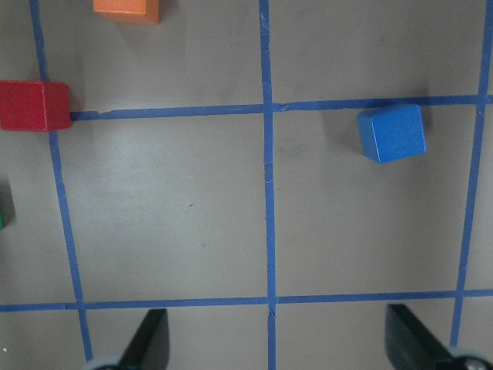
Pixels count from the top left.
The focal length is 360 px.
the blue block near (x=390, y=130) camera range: 13.8 inches.
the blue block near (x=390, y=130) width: 2.4 inches.
